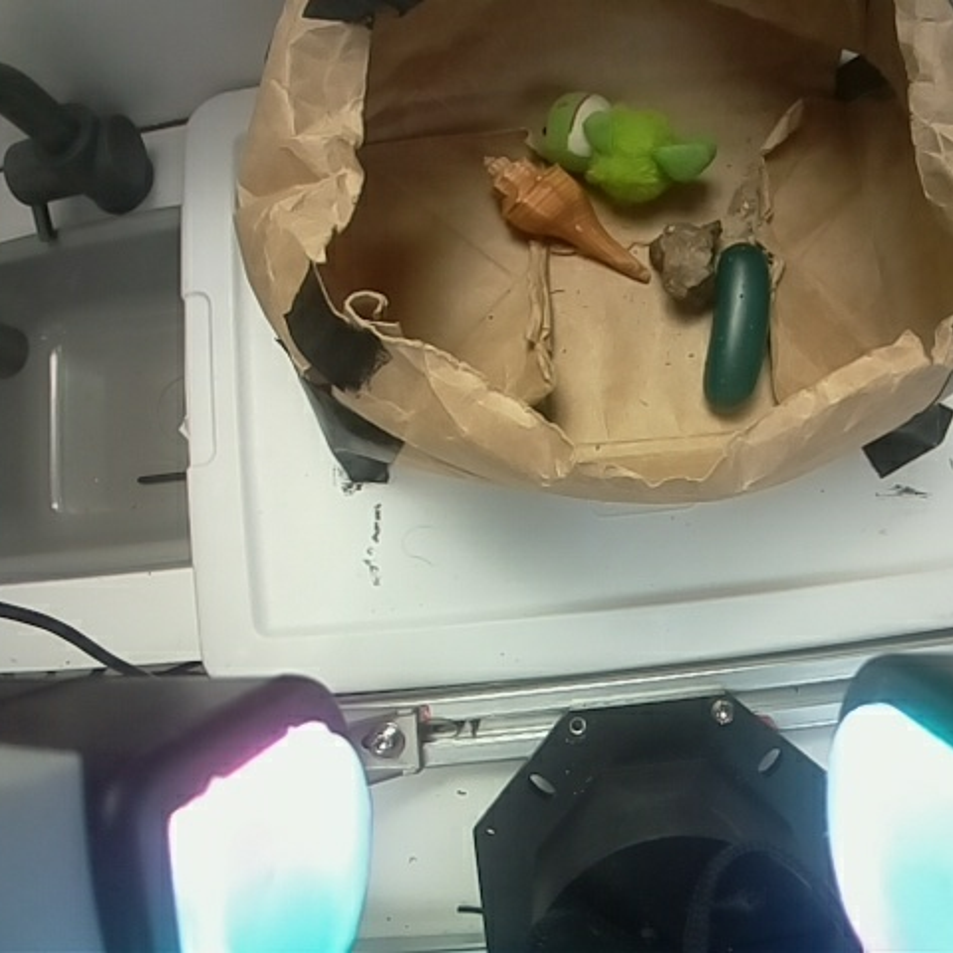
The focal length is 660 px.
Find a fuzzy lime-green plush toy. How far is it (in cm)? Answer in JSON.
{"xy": [630, 153], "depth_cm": 27.3}
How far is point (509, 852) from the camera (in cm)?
24.5
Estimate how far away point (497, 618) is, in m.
0.289
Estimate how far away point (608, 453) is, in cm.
29.4
